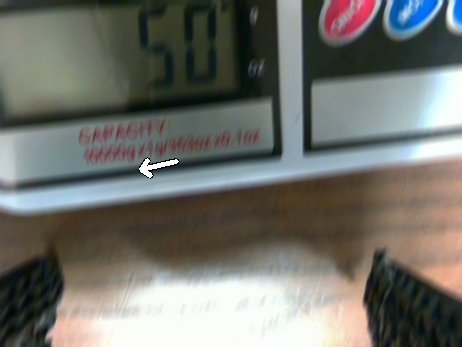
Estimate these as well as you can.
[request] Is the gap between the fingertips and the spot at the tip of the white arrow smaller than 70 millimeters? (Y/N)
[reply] Y
